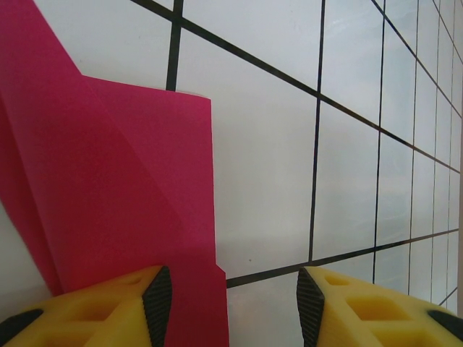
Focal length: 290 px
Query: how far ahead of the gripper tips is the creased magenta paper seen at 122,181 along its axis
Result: 0.009 m.
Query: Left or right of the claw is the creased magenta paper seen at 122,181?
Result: Left.
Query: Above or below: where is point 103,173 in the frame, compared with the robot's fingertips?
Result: Above.
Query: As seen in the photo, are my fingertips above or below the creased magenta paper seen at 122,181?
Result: Below.
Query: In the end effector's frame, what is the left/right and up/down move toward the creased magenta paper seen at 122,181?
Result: 0.035 m left and 0.031 m up.
